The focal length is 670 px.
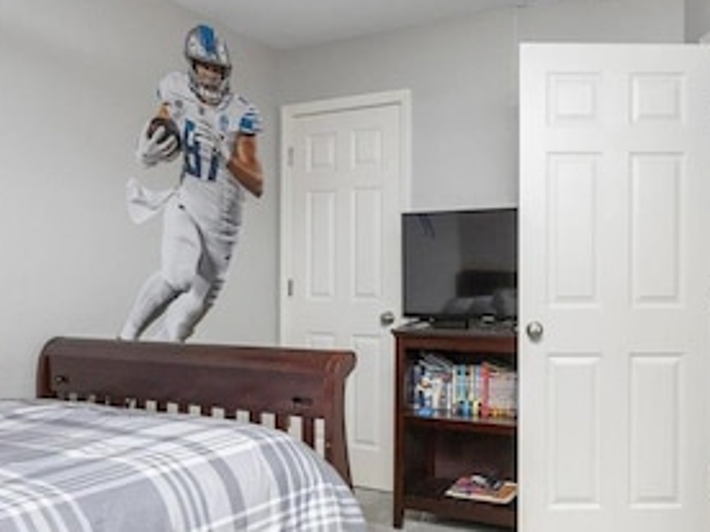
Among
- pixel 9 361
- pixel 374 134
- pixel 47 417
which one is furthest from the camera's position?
pixel 374 134

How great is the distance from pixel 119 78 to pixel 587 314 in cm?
228

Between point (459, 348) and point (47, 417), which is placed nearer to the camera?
point (47, 417)

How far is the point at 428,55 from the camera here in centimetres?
351

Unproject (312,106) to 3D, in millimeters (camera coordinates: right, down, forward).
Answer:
(-189, -886, 3874)

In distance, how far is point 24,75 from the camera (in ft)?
9.56

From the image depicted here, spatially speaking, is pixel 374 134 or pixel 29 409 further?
pixel 374 134

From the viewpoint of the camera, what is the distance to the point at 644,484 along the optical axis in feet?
8.17

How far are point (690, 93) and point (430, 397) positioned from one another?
67.2 inches

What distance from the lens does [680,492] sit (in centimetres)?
245

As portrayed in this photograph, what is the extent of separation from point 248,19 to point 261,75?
0.40 m

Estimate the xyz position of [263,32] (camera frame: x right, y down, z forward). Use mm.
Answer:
(-441, -1264, 3826)

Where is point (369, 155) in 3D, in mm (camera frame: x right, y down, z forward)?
(114, -597, 3696)

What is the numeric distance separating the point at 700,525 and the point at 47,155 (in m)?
2.97

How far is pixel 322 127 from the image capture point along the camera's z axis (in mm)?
3863

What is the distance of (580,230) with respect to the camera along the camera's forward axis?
101 inches

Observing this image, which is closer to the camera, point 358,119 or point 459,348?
point 459,348

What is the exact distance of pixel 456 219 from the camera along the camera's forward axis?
3.17m

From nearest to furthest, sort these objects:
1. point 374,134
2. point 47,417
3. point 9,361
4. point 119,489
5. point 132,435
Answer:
point 119,489
point 132,435
point 47,417
point 9,361
point 374,134

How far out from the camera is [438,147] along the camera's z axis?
346cm

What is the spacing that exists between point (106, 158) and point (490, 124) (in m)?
1.73

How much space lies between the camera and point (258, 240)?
396cm

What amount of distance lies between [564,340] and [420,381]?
77cm
